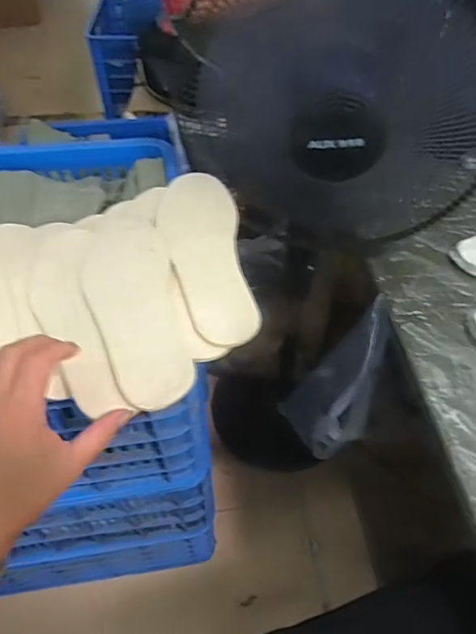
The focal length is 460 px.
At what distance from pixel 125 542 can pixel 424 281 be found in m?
0.720

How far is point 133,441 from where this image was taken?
1.807 ft

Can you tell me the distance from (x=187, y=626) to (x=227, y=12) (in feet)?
4.331

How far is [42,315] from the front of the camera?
460 millimetres

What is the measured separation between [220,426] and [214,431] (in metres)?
0.028

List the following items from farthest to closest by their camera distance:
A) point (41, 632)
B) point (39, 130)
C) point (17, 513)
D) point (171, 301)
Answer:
point (39, 130) > point (41, 632) > point (171, 301) > point (17, 513)

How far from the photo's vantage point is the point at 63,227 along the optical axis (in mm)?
564

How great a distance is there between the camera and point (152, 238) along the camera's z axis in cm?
53.0

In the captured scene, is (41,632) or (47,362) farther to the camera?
(41,632)

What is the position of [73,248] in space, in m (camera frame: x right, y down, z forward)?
(-0.188, -0.078, 0.529)

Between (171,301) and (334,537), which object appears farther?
(334,537)

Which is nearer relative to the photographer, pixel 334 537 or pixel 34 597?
pixel 34 597

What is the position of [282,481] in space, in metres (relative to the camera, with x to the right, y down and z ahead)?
(0.122, 0.456, 1.284)

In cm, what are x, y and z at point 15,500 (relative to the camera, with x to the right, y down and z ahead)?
(-14.4, 11.9, 30.1)

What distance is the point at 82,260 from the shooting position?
0.513m

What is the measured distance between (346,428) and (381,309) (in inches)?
7.84

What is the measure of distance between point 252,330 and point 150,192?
0.860ft

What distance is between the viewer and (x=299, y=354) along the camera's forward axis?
117.1 cm

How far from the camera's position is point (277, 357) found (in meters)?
1.149

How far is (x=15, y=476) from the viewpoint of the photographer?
0.989ft

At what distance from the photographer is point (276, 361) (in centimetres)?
115.7

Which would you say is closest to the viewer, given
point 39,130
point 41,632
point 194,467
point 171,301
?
point 171,301

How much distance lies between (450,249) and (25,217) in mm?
594
